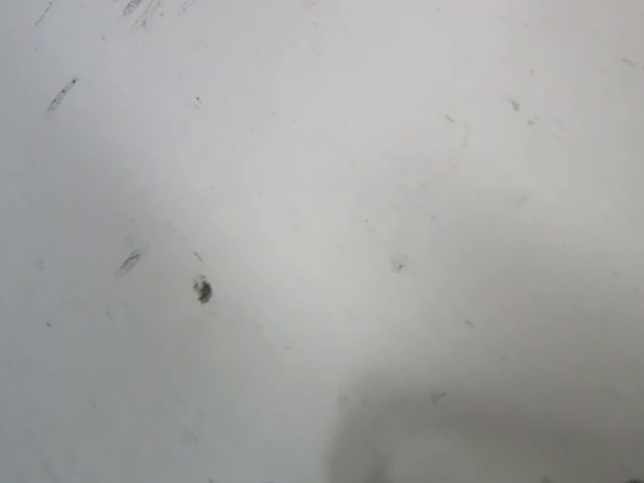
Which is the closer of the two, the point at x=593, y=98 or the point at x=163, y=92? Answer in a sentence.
Between the point at x=593, y=98 and the point at x=163, y=92, the one more in the foreground is the point at x=593, y=98.

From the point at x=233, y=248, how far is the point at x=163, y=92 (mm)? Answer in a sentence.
Measured point to point, the point at x=233, y=248 and the point at x=163, y=92 are 54 mm apart.

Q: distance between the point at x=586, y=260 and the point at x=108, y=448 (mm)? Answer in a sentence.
The 3D distance between the point at x=586, y=260 and the point at x=108, y=448 comes to 115 mm.

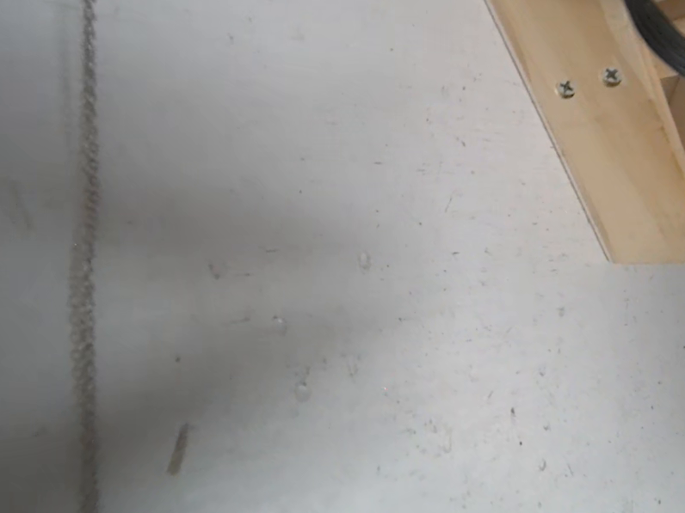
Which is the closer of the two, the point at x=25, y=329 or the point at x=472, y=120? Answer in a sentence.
Between the point at x=25, y=329 and the point at x=472, y=120, the one more in the foreground is the point at x=25, y=329.

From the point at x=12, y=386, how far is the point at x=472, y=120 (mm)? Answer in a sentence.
Measured point to point, the point at x=12, y=386 and the point at x=472, y=120 are 129 mm apart.

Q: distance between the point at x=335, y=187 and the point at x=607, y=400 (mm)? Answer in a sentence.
The 3D distance between the point at x=335, y=187 and the point at x=607, y=400 comes to 146 mm.

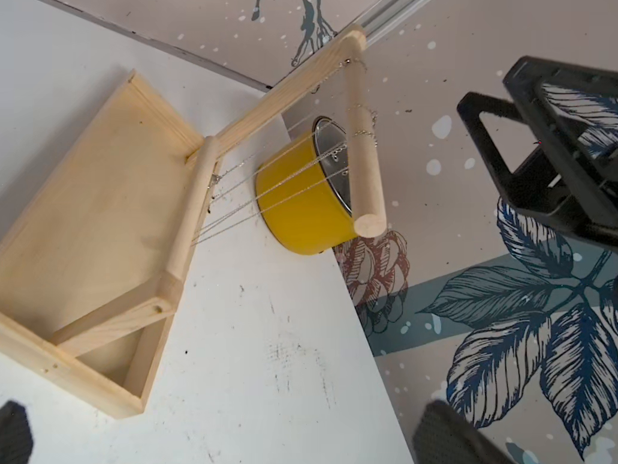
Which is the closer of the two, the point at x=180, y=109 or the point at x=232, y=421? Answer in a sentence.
Between the point at x=180, y=109 and the point at x=232, y=421, the one more in the foreground is the point at x=232, y=421.

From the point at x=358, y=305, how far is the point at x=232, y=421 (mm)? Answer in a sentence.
Measured point to point, the point at x=358, y=305 and the point at x=232, y=421 are 420 mm apart.

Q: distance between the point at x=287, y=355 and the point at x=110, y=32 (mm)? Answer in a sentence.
The 3D distance between the point at x=287, y=355 and the point at x=110, y=32 comes to 447 mm.

